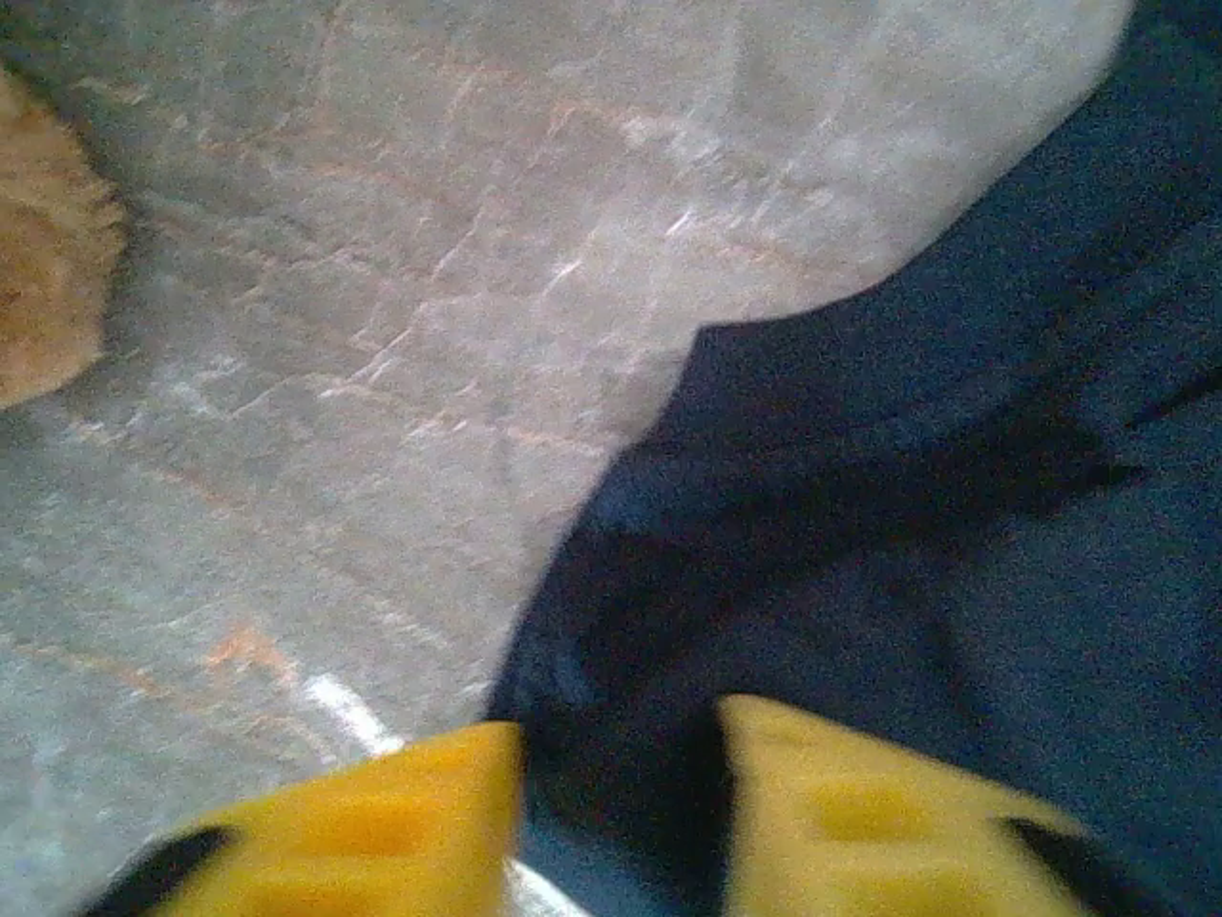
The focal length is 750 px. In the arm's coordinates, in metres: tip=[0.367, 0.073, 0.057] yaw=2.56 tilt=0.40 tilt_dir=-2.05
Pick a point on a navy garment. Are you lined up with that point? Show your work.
Navy garment: at (913, 514)
Going straight down, the gripper lands at: (620, 672)
Gap right in the image ≈ 0.050 m
Gap up in the image ≈ 0.022 m
Image right, in the arm's axes = (cos(yaw), sin(yaw)) = (cos(2.56), sin(2.56)) = (-0.836, 0.549)
Image up, in the arm's axes = (-sin(yaw), cos(yaw)) = (-0.549, -0.836)
Move = gap right · image right + gap up · image up = 0.050 · (-0.836, 0.549) + 0.022 · (-0.549, -0.836) = (-0.054, 0.009) m
New position = tip + move = (0.367, 0.073) + (-0.054, 0.009) = (0.313, 0.082) m
Length of the move = √((-0.054)² + 0.009²) = 0.055 m
Lined up (within 0.02 m)? 0.055 ≥ 0.02, so no
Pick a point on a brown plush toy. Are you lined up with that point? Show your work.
Brown plush toy: at (62, 237)
Going straight down, the gripper lands at: (620, 672)
Gap right in the image ≈ -0.092 m
Gap up in the image ≈ 0.072 m
Image right, in the arm's axes = (cos(yaw), sin(yaw)) = (cos(2.56), sin(2.56)) = (-0.836, 0.549)
Image up, in the arm's axes = (-sin(yaw), cos(yaw)) = (-0.549, -0.836)
Move = gap right · image right + gap up · image up = -0.092 · (-0.836, 0.549) + 0.072 · (-0.549, -0.836) = (0.037, -0.111) m
New position = tip + move = (0.367, 0.073) + (0.037, -0.111) = (0.404, -0.038) m
Length of the move = √(0.037² + (-0.111)²) = 0.117 m
Lined up (within 0.02 m)? 0.117 ≥ 0.02, so no
